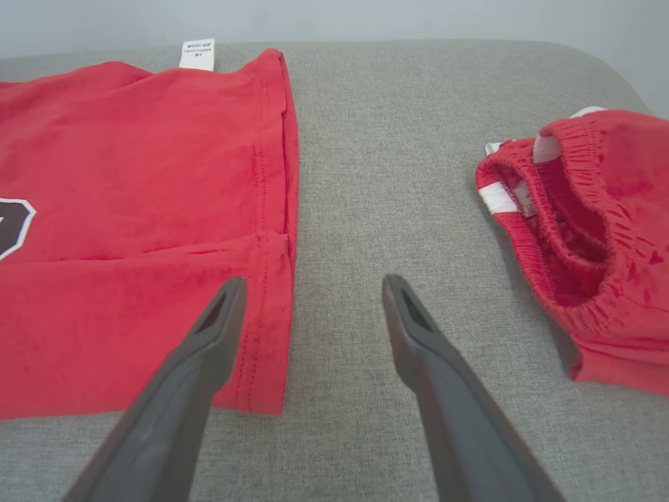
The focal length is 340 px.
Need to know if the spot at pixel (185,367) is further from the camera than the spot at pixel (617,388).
No.
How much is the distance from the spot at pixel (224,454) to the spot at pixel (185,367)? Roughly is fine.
Roughly 8 centimeters in a straight line.
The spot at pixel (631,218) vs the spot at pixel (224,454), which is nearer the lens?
The spot at pixel (224,454) is nearer the lens.
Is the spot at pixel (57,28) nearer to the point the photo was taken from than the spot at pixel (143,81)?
No.
